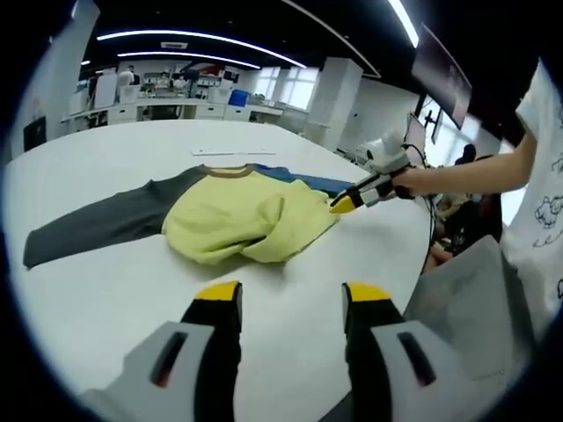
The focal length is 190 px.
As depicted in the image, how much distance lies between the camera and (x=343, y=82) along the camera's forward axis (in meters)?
3.71

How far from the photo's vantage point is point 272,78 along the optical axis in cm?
566.7

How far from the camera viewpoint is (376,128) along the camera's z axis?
14.794 feet

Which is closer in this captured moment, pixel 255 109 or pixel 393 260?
pixel 393 260

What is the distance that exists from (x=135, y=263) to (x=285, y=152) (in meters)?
0.65

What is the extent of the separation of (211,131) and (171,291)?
74.0cm

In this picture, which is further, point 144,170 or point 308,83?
point 308,83

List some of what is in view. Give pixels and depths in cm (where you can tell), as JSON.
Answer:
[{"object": "grey panel", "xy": [475, 299]}, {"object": "white table", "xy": [106, 290]}, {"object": "blue sleeve", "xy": [323, 183], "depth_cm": 52.4}, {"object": "thin pale strip", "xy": [233, 151], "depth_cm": 56.2}, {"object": "grey sleeve", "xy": [97, 224]}]

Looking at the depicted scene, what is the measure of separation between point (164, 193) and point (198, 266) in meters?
0.17

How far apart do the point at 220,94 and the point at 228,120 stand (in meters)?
0.41

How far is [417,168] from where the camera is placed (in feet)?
0.99

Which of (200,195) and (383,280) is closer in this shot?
(383,280)

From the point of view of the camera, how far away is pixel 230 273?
8.16 inches

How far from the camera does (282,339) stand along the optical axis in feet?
0.51

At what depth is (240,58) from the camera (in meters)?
4.95

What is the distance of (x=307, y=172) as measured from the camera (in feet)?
1.90

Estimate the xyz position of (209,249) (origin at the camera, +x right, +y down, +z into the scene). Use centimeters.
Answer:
(-9.9, 5.3, 21.1)

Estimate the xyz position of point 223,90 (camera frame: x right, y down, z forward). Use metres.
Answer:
(-0.920, -1.606, 2.105)
